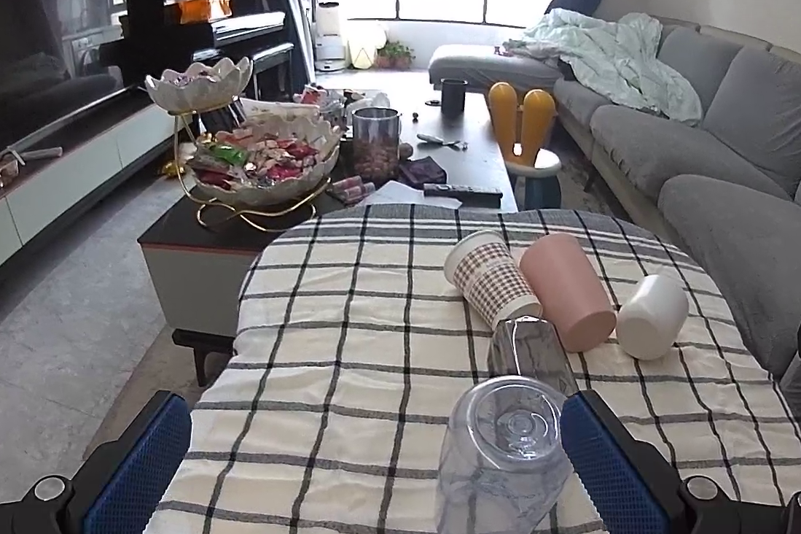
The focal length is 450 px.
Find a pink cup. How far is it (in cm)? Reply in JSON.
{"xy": [556, 267], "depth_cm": 40.9}
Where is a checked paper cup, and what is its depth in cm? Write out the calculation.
Location: (479, 267)
Edge pixels: (465, 297), (518, 267)
Size in the image = √((518 - 465)² + (297 - 267)²) = 61 px
Physical size ≈ 5.9 cm
Depth = focal length × physical size / size in the image = 450 × 5.9 / 61 = 43.5 cm
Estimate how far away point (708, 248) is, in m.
0.820
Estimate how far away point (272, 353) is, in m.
0.400
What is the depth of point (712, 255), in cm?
80.1
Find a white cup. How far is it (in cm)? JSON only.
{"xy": [654, 316], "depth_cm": 35.0}
